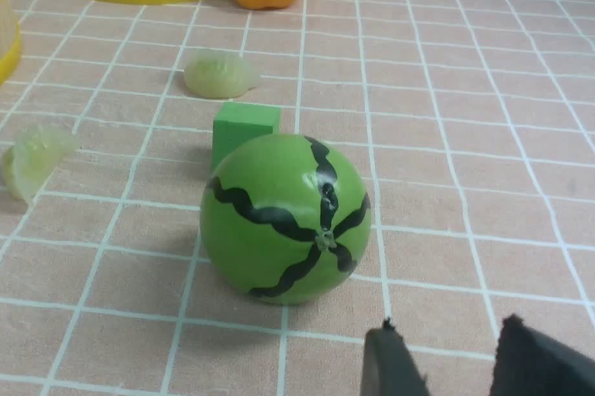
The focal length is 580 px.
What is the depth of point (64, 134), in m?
0.38
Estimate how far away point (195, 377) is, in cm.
25.3
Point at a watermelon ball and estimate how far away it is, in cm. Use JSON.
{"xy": [285, 199], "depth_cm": 23.2}
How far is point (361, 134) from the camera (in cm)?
39.5
